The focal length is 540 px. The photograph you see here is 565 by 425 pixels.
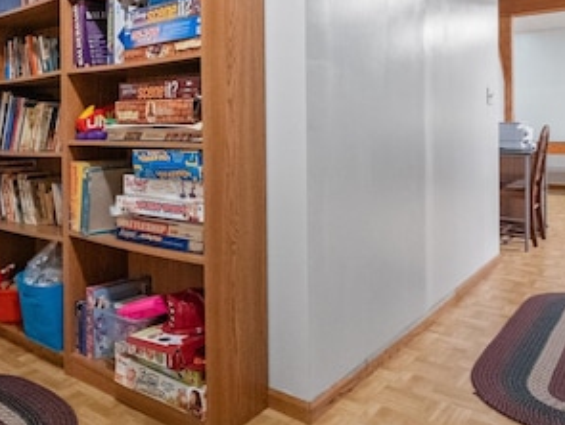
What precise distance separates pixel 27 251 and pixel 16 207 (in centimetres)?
42

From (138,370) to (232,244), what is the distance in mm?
584

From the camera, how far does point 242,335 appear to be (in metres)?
1.91

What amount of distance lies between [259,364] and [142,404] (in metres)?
0.44

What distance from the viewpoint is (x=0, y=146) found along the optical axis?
255cm

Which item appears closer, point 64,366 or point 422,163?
point 64,366

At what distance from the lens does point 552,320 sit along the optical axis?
302cm

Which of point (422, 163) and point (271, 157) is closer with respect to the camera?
point (271, 157)

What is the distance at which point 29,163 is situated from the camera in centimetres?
273

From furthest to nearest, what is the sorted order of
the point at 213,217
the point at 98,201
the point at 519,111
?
the point at 519,111 → the point at 98,201 → the point at 213,217

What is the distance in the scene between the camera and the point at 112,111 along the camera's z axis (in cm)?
212

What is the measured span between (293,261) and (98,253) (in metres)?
0.89

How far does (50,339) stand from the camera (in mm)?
2380

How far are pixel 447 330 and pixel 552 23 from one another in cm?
676

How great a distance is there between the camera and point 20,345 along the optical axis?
2.54 m

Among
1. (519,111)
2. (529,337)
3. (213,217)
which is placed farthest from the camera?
(519,111)

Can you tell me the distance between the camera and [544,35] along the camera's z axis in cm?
843

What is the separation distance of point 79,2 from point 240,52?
781 millimetres

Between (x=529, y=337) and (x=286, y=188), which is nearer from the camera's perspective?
(x=286, y=188)

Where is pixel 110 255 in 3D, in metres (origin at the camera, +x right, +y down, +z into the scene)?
(-0.76, 0.18, 2.35)

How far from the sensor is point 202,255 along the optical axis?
5.86ft

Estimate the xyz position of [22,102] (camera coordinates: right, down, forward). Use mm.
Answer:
(-1280, -540, 2475)

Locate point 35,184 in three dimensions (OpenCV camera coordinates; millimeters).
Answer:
(-1198, -138, 2501)
